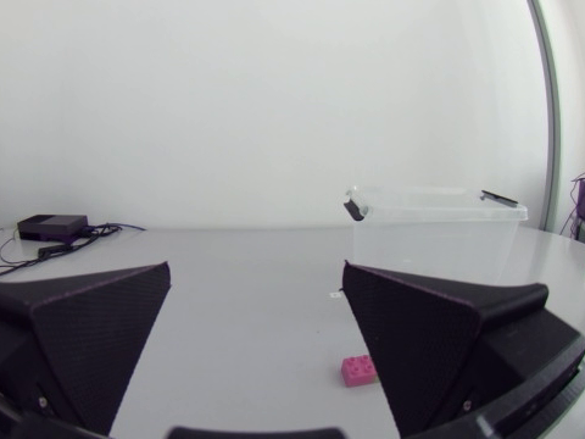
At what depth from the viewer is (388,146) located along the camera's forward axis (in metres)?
0.801

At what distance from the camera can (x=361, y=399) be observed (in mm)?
247

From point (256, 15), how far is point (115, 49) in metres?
0.450

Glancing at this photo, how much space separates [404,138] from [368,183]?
0.620 ft

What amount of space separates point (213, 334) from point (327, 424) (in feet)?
0.658

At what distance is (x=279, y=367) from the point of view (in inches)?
11.74

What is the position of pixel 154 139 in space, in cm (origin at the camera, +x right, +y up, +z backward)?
(-39.3, 22.7, -69.6)

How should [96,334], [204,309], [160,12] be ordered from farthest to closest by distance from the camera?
[160,12], [204,309], [96,334]

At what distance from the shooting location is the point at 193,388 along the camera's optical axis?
0.250 m

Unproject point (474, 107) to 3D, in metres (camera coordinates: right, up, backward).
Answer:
(0.701, 0.391, -0.811)

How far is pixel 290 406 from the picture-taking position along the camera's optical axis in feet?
0.789

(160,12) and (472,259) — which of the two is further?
(160,12)

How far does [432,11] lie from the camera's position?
69.3 centimetres

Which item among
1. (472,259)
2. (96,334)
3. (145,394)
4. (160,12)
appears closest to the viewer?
(96,334)

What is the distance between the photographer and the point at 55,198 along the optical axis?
684mm

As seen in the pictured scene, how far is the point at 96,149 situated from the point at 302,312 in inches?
29.67

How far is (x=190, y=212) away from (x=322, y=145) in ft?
1.414

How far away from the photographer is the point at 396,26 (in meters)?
0.698

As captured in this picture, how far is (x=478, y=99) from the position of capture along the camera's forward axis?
2.639 ft

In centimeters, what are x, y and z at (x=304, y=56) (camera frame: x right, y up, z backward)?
(4.6, 46.2, -69.4)

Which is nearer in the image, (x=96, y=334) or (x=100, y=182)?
(x=96, y=334)

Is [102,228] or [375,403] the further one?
[102,228]

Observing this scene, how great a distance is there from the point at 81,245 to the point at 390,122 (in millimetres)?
966
